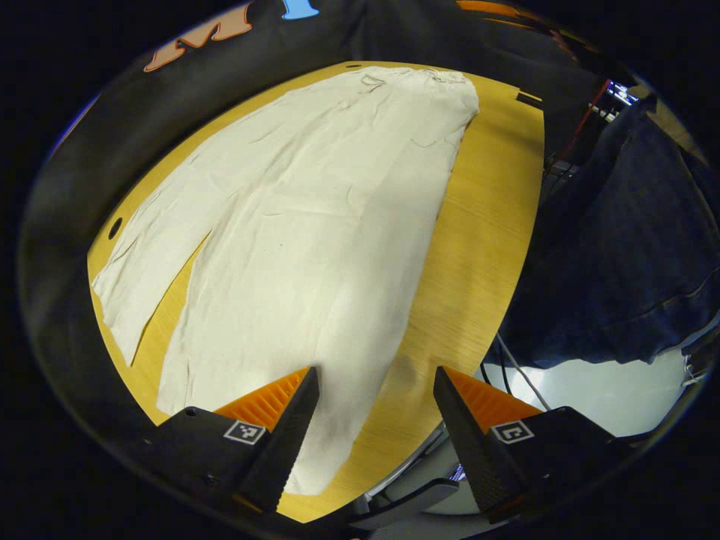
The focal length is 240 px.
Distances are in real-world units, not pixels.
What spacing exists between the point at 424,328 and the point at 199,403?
19.9 centimetres

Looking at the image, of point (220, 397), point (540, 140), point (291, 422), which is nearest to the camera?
point (291, 422)

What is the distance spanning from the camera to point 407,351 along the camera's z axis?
0.475 ft

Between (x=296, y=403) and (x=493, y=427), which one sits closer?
(x=493, y=427)

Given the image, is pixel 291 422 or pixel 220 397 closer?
pixel 291 422

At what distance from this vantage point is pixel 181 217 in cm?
23.1

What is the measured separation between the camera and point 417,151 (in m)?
0.224

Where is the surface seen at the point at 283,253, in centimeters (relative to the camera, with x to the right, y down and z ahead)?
(-6.3, -1.5, 18.9)

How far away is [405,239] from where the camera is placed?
0.178m

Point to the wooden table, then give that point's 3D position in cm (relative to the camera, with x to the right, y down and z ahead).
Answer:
(480, 226), at (9.7, -4.1, 17.5)

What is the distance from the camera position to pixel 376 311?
0.158m

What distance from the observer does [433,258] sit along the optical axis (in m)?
0.169

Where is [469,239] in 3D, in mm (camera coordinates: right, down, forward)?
(84, -27, 171)

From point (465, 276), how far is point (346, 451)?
0.535ft

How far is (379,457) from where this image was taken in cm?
11.5

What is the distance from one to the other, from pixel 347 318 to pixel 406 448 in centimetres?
11.4

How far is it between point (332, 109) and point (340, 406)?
0.424m

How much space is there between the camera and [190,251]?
0.206m
